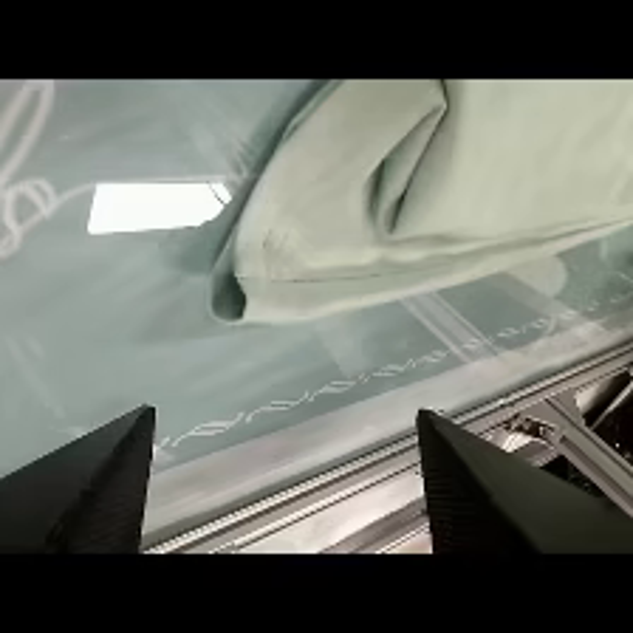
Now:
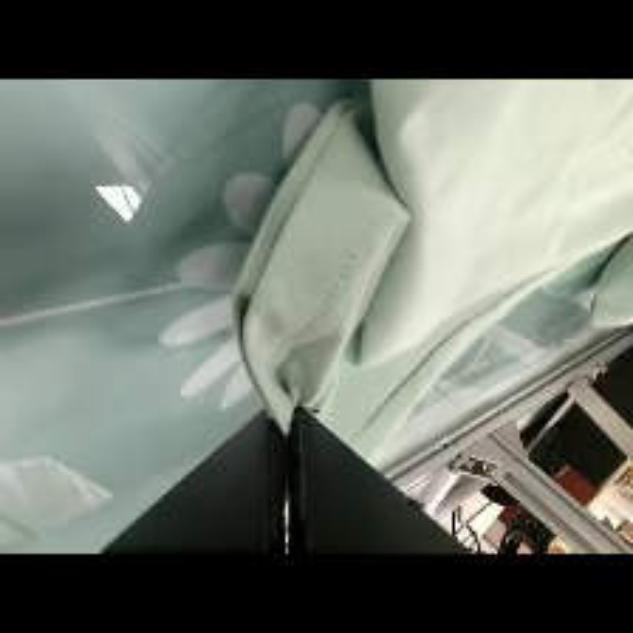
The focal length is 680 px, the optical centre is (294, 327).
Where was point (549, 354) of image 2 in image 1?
[607, 333]
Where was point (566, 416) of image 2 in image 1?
[627, 401]
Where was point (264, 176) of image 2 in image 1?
moved
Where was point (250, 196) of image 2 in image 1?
moved
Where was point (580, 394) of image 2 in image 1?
out of view
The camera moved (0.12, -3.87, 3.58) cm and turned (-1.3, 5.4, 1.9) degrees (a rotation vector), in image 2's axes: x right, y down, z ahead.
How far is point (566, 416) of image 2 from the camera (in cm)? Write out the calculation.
In image 1: (627, 401)
Lens distortion: small
Without the rotation = (627, 401) rotated by (1.3, -5.4, -1.9) degrees = (552, 373)
Shift in y = 373 - 416 = -43 px
Pixels from centre = 373 - 327 = 46 px
Depth = (focal length * move down - pixels from centre * move ahead) / shift = (680 * (-3.87) - 46 * 3.58) / (-43) = (-2631.6 - 164.68) / (-43) = -2796.28 / (-43) = 65.0 cm
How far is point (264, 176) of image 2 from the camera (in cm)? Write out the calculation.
In image 1: it moved, so can't triangulate
Estimated depth: about 15.5 cm
